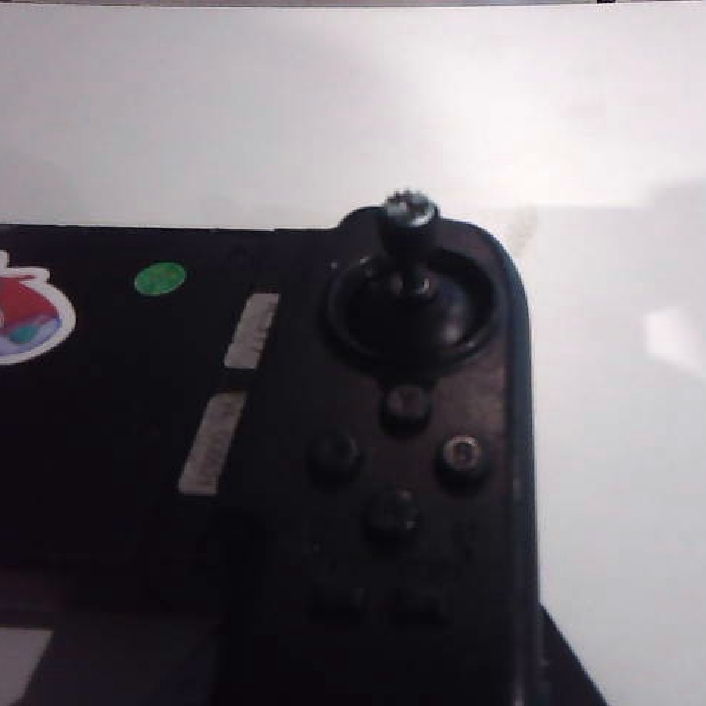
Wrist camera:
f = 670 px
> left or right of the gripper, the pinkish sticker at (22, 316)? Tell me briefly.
To bring the tool in line with the pinkish sticker at (22, 316), nudge it left.
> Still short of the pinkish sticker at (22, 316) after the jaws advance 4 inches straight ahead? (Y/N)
N
